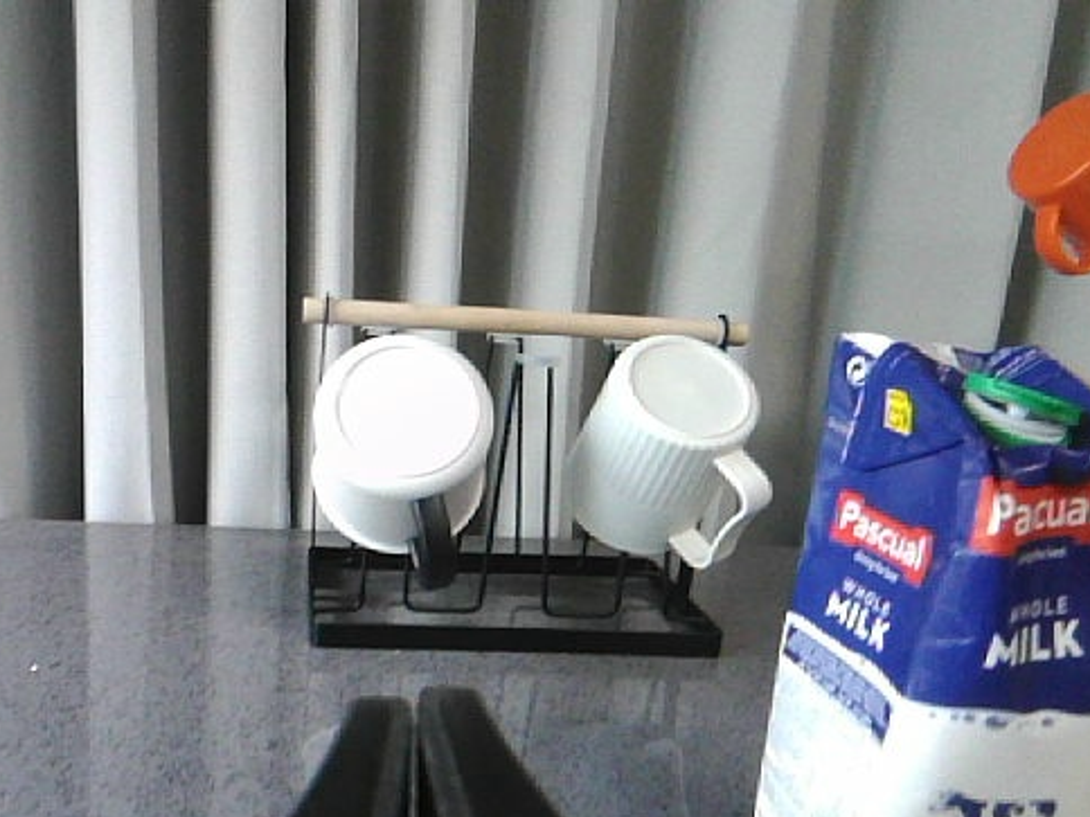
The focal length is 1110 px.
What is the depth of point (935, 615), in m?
0.29
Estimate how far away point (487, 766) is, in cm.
9.5
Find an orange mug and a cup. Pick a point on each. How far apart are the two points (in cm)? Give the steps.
Orange mug: at (1079, 167), depth ≈ 57.6 cm
Cup: at (654, 455), depth ≈ 54.0 cm
Offset across the image ≈ 27.0 cm
Depth offset = 57.6 − 54.0 = 3.6 cm
Straight-line distance = √(offset across the image² + depth offset²) = √(27.0² + 3.6²) = 27.2 cm
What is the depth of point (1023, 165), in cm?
61.5
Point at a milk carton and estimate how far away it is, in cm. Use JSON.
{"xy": [960, 631], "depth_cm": 28.7}
